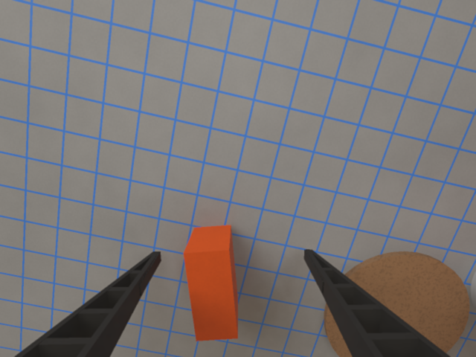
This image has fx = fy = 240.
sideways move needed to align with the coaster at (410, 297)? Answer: Relative to the jaws, the side-to-side position of the coaster at (410, 297) is 111mm to the right.
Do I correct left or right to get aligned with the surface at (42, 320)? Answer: Measured against the claw, the surface at (42, 320) lies left.
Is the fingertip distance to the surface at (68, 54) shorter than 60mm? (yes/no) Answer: No
